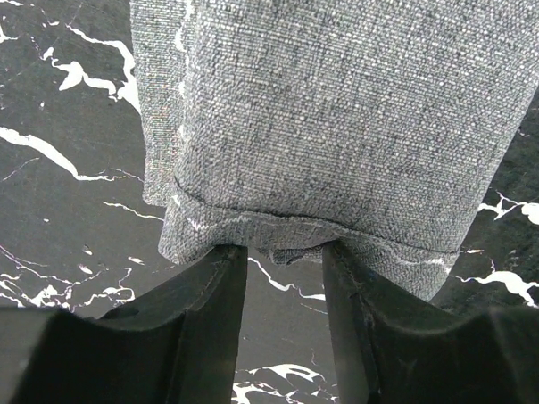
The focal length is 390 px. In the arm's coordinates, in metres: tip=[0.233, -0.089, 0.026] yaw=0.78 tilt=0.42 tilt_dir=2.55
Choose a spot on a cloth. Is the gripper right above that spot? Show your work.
Cloth: at (336, 89)
Going straight down, the gripper lands at: (286, 220)
Gap right in the image ~ 0.016 m
Gap up in the image ~ 0.063 m
Image right, in the arm's axes = (cos(yaw), sin(yaw)) = (cos(0.78), sin(0.78)) = (0.711, 0.703)
Image up, in the arm's axes = (-sin(yaw), cos(yaw)) = (-0.703, 0.711)
Move = gap right * image right + gap up * image up = 0.016 * (0.711, 0.703) + 0.063 * (-0.703, 0.711) = (-0.033, 0.056) m
Goal = tip + move = (0.233, -0.089) + (-0.033, 0.056) = (0.200, -0.033) m
Distance to move = sqrt((-0.033)**2 + 0.056**2) = 0.065 m
Lined up (within 0.02 m)? 0.065 >= 0.02, so no
